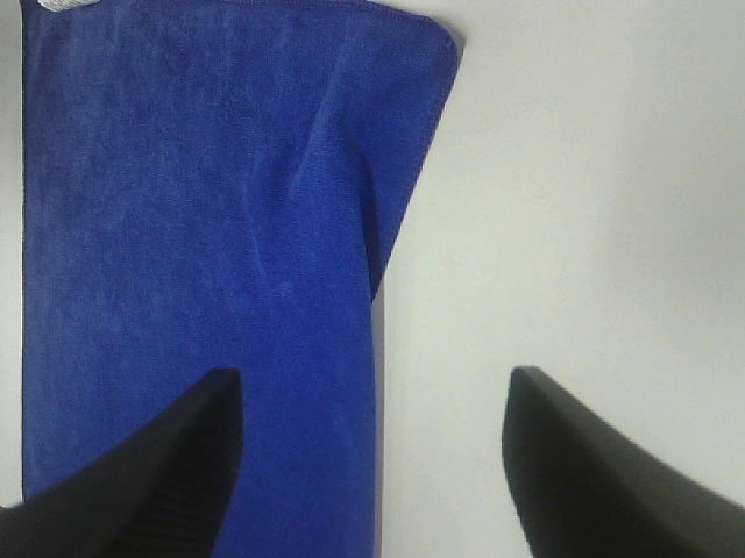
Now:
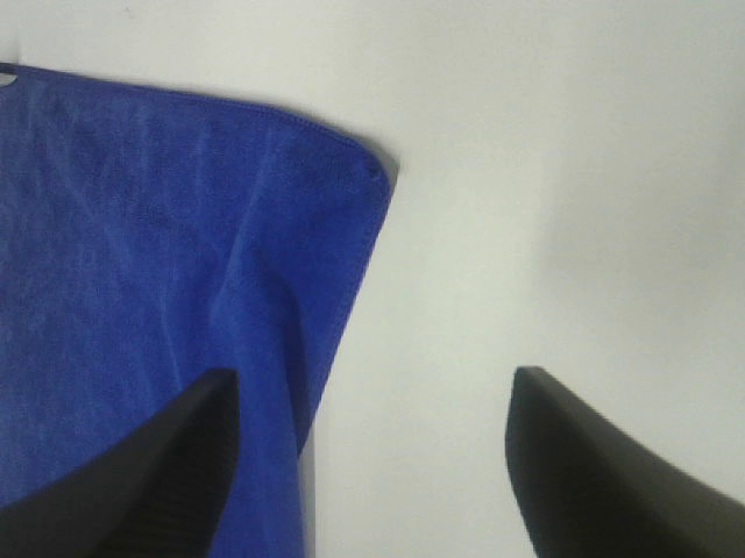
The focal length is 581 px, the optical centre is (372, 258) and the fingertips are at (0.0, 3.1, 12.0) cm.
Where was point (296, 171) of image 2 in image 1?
[374, 49]
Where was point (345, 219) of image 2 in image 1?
[417, 89]
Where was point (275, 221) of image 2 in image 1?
[357, 91]
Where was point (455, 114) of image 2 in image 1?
out of view
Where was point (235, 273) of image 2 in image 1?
[319, 142]
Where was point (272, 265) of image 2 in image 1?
[350, 136]
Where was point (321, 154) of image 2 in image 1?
[396, 34]
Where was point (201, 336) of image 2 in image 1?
[281, 210]
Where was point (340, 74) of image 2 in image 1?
out of view
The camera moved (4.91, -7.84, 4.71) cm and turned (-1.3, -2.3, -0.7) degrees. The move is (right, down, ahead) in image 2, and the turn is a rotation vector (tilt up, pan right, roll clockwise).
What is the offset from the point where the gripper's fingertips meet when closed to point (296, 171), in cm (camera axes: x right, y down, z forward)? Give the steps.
In image 1: (374, 49)
Lens distortion: small
Corrected for the turn = (374, 49) rotated by (1.3, 2.3, 0.7) degrees = (400, 34)
Parallax in y = 34 - 171 = -137 px
Pixels from centre = 34 - 258 = -224 px
Depth = (focal length * move down - pixels from centre * move ahead) / parallax = (581 * (-7.84) - (-224) * 4.71) / (-137) = (-4555.04 - (-1055.04)) / (-137) = -3500 / (-137) = 25.5 cm
Right of the camera = (x - centre x) * depth / focal length = (296 - 372) * 25.5 / 581 = -3.3 cm
Down from the camera = (y - centre y) * depth / focal length = (171 - 258) * 25.5 / 581 = -3.8 cm
Offset = (right, down, depth) - fingertips = (-3.3, -3.8, 25.5) - (0.0, 3.1, 12.0) = (-3.3, -6.9, 13.5) cm
If I closed now, would that point be between the fingertips? no
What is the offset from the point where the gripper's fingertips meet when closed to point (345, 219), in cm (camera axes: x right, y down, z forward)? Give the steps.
In image 1: (417, 89)
Lens distortion: small
Corrected for the turn = (417, 89) rotated by (1.3, 2.3, 0.7) degrees = (443, 75)
Parallax in y = 75 - 219 = -144 px
Pixels from centre = 75 - 258 = -183 px
Depth = (focal length * move down - pixels from centre * move ahead) / parallax = (581 * (-7.84) - (-183) * 4.71) / (-144) = (-4555.04 - (-861.93)) / (-144) = -3693.11 / (-144) = 25.6 cm
Right of the camera = (x - centre x) * depth / focal length = (345 - 372) * 25.6 / 581 = -1.2 cm
Down from the camera = (y - centre y) * depth / focal length = (219 - 258) * 25.6 / 581 = -1.7 cm
Offset = (right, down, depth) - fingertips = (-1.2, -1.7, 25.6) - (0.0, 3.1, 12.0) = (-1.2, -4.8, 13.6) cm
If I closed now, would that point be between the fingertips? no
